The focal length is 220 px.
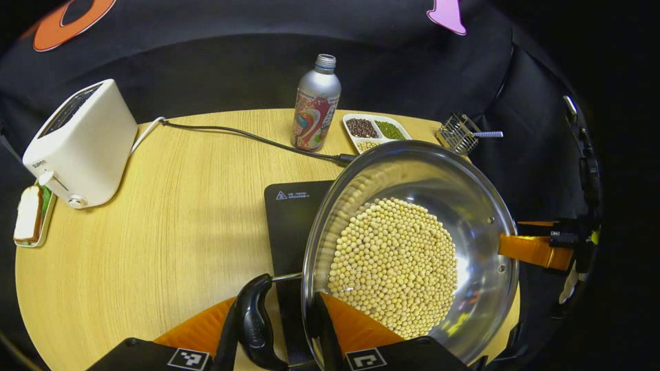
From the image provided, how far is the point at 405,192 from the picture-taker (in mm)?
222

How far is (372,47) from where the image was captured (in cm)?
36.2

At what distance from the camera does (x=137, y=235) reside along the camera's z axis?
7.14 inches

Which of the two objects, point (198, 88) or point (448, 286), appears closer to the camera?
point (448, 286)

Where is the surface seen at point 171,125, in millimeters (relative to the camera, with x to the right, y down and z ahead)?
(-270, -130, 301)

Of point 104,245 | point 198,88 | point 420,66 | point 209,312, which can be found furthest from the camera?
point 420,66

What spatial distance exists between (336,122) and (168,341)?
0.408m

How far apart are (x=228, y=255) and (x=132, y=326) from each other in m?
0.159

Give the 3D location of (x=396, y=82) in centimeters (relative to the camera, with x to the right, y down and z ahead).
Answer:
(16.8, -27.6, 45.5)

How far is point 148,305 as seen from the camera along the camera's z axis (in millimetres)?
138

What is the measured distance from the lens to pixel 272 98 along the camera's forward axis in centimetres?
40.1

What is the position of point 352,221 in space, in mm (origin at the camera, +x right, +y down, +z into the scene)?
(21, 37, 198)

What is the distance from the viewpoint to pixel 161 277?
165mm

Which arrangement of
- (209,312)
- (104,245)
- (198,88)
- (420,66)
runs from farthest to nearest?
(420,66) → (198,88) → (104,245) → (209,312)

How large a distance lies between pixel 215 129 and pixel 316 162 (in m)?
0.179

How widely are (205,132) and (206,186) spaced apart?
0.416 ft

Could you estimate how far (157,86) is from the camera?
27.8cm

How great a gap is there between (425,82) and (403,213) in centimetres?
45.0

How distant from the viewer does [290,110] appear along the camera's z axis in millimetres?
388

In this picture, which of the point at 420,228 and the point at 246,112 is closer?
the point at 420,228

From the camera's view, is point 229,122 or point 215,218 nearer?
point 215,218

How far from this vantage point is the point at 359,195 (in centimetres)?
19.2

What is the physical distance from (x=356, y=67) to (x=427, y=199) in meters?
0.344
